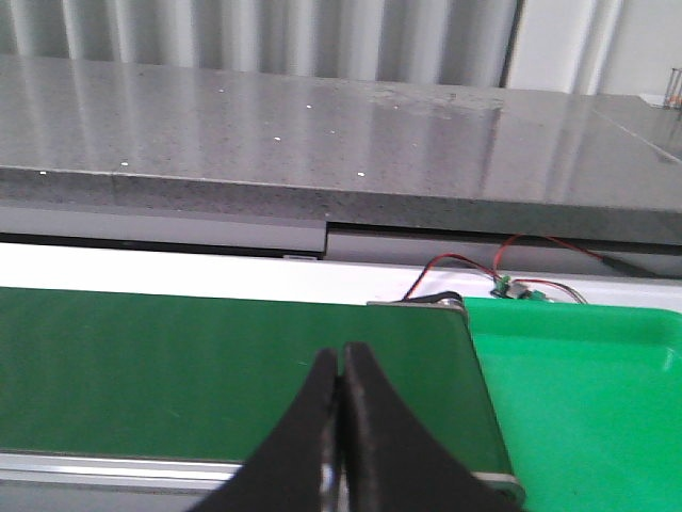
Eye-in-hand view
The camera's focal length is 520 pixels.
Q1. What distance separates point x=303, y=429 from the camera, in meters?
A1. 0.080 meters

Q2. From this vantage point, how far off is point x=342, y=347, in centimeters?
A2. 35.2 centimeters

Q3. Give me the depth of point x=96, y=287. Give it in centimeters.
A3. 51.3 centimeters

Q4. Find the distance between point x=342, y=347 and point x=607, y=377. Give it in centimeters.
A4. 22.7 centimeters

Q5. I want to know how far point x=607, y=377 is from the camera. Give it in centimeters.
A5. 42.3 centimeters

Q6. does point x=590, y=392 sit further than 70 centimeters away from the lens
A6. Nope

